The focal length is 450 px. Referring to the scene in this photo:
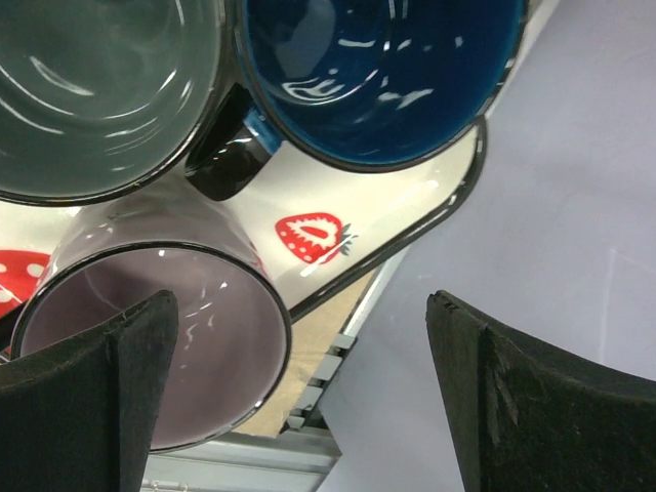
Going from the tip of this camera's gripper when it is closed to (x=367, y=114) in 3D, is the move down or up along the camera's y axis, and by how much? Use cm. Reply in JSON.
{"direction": "up", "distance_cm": 7.0}

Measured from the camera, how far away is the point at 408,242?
0.833ft

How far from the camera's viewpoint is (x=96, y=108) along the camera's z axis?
0.177 metres

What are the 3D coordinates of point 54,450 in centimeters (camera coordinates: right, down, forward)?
(-4.7, 3.6, 7.4)

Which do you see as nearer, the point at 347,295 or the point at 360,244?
the point at 360,244

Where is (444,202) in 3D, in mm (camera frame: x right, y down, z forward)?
(64, -24, 249)

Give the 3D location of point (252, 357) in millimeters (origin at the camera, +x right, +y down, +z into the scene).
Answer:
(-30, 44, 173)

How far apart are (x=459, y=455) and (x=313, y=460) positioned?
23.4cm

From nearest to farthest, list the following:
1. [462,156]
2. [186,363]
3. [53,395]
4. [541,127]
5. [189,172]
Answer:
1. [53,395]
2. [189,172]
3. [186,363]
4. [462,156]
5. [541,127]

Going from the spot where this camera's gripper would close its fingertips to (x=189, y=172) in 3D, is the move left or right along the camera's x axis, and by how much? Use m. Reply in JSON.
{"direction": "left", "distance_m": 0.036}

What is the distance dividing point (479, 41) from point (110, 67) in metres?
0.139

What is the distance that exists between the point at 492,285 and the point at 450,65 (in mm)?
144

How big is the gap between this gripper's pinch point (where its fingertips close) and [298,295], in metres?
0.108

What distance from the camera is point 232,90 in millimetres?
132

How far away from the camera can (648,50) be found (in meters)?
0.231

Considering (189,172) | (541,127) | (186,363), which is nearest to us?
(189,172)

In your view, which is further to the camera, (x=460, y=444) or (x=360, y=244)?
(x=360, y=244)

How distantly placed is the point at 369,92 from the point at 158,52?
0.088 meters

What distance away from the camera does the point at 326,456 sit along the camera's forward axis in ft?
1.069

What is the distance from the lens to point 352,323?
311 millimetres

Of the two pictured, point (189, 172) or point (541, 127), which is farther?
point (541, 127)

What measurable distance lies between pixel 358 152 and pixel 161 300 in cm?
7.8

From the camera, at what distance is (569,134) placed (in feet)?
0.826

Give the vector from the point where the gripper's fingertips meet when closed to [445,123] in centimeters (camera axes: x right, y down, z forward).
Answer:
(4.8, -5.8, 0.1)

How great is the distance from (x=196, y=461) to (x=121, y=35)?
25.8cm

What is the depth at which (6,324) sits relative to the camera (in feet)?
0.554

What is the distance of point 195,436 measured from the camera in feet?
0.542
